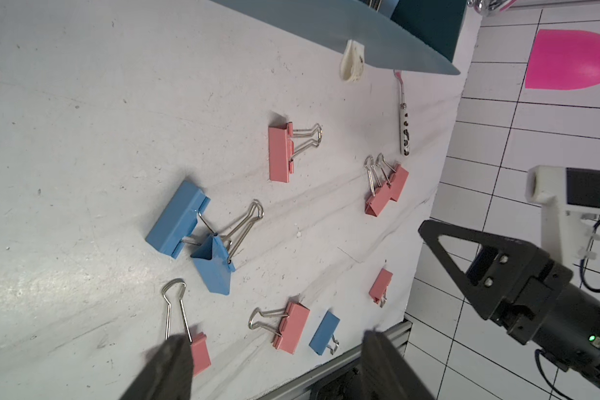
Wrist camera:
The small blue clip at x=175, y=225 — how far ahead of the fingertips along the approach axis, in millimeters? 133 millimeters
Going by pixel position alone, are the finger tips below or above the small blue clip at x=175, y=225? Below
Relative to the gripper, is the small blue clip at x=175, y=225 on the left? Yes
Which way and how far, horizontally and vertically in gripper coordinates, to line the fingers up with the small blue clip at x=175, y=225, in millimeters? Left by 68 millimeters, down by 61 millimeters
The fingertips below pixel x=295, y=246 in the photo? Yes
